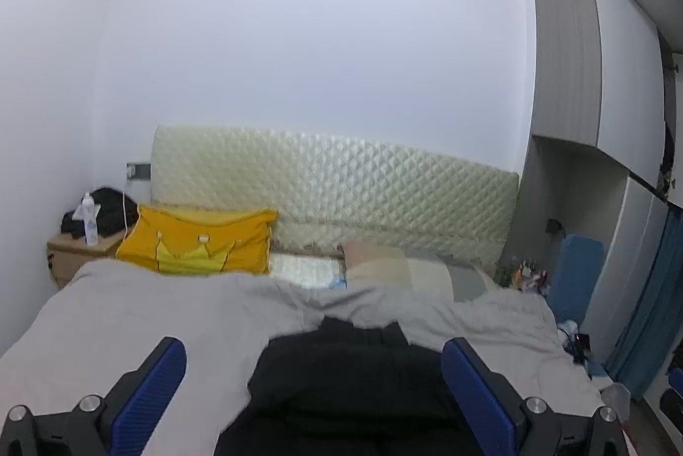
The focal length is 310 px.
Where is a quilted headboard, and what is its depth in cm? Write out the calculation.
Location: (334, 190)
Endpoints: (326, 254), (338, 137)
Size in pixels = sqrt((338 - 326)**2 + (254 - 137)**2) = 118 px
Real size ~ 50.0 cm
Depth = focal length * real size / size in pixels = 310 * 50.0 / 118 = 131.4 cm
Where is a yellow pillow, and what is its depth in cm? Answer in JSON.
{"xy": [180, 239], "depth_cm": 107.5}
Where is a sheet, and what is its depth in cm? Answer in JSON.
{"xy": [100, 326], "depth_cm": 63.6}
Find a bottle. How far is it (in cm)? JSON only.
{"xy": [89, 212], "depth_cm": 96.3}
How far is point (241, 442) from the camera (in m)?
0.42
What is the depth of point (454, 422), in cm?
48.0
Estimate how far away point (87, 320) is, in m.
0.64
